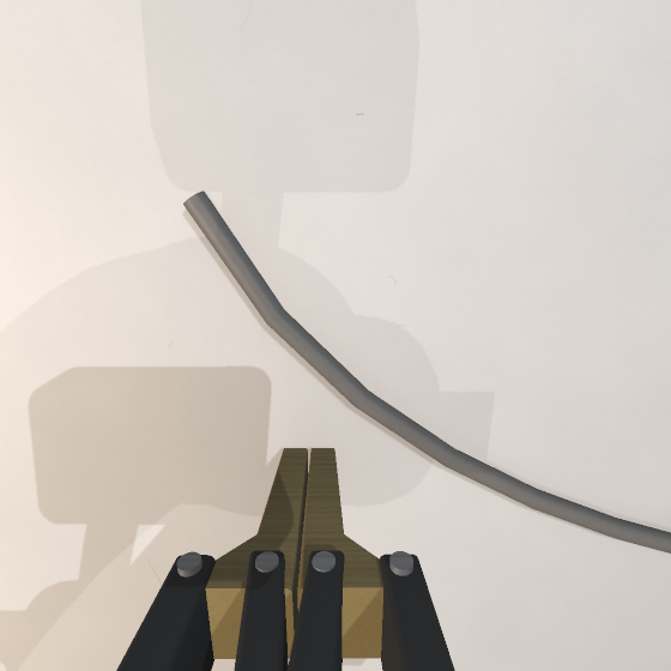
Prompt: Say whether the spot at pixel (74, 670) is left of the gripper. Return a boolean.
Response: True

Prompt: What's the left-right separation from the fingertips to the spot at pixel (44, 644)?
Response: 10.0 cm to the left.

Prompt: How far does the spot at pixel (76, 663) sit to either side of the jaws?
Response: 9.0 cm to the left.

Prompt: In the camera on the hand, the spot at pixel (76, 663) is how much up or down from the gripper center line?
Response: 8.6 cm down.

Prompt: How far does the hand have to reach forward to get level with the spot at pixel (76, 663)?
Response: 0.6 cm.

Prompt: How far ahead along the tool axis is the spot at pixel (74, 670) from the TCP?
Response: 0.6 cm.

